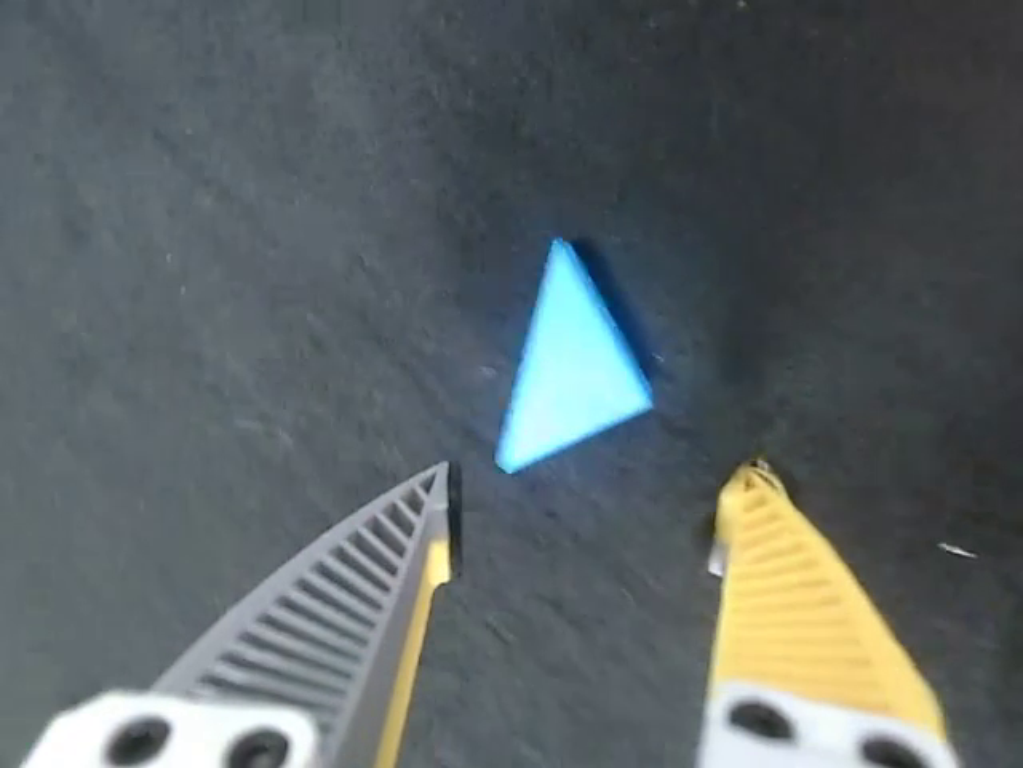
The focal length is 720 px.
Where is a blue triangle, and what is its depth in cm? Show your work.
Position in the image: (581, 383)
Edges: (524, 353), (649, 387)
Size in pixels = sqrt((649 - 524)^2 + (387 - 353)^2) = 130 px
Physical size: about 2.5 cm
Depth = focal length * physical size / size in pixels = 720 * 2.5 / 130 = 13.8 cm
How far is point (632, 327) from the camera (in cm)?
14.5
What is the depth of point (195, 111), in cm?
15.4
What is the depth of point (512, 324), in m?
0.15
